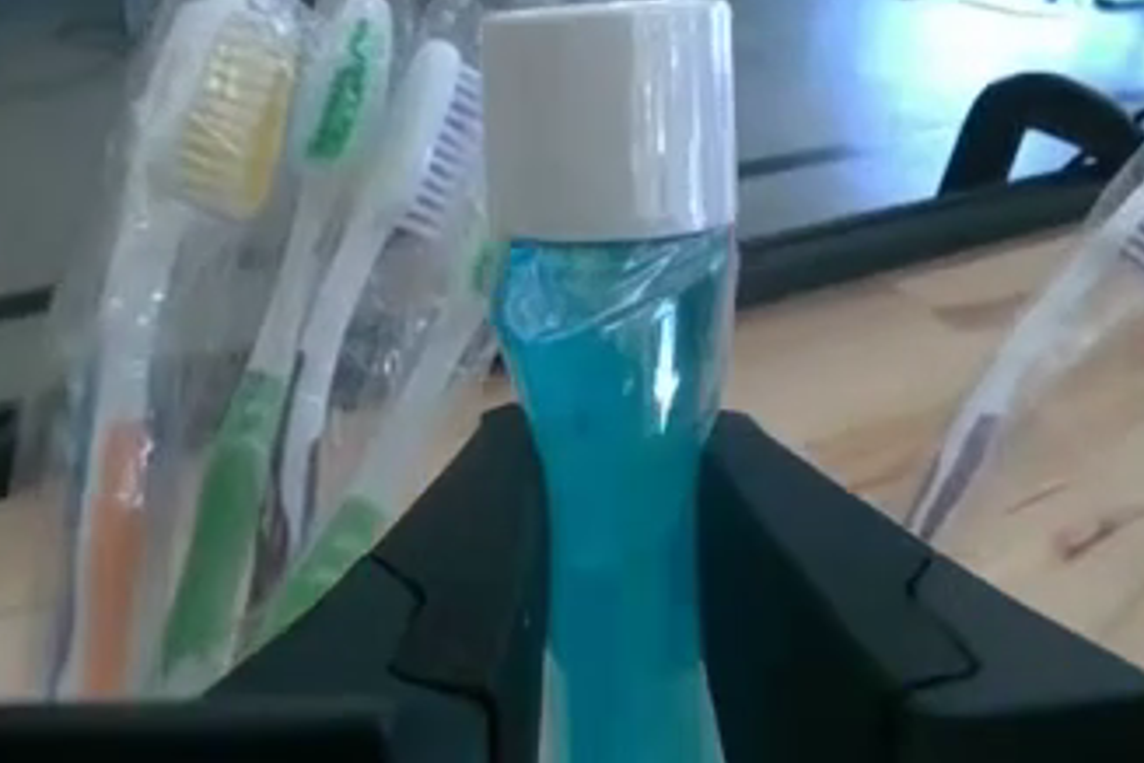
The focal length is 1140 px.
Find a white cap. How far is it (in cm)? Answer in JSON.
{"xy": [606, 75], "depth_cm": 8.8}
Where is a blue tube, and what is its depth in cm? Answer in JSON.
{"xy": [606, 309], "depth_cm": 9.1}
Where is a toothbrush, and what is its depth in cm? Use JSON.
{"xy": [344, 82], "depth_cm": 17.4}
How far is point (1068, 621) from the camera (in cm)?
32.2
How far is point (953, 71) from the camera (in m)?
3.395
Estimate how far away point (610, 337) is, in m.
0.091
